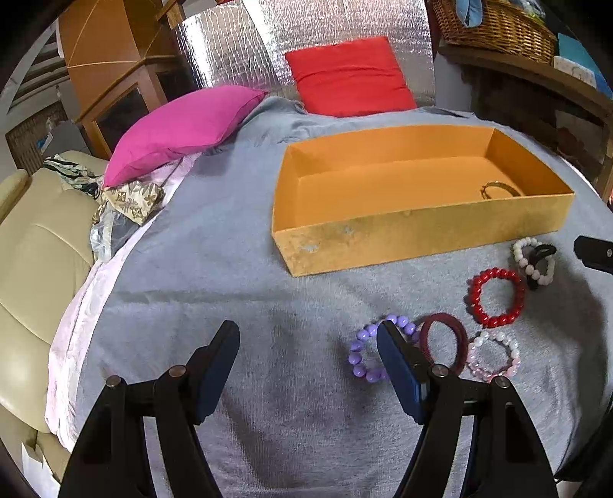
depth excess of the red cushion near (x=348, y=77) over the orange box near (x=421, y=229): 43 cm.
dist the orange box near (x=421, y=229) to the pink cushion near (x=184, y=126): 44 cm.
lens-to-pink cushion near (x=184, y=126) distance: 35 cm.
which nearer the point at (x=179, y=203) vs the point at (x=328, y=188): The point at (x=328, y=188).
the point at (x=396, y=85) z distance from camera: 60 cm.
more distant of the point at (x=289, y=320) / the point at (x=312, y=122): The point at (x=312, y=122).
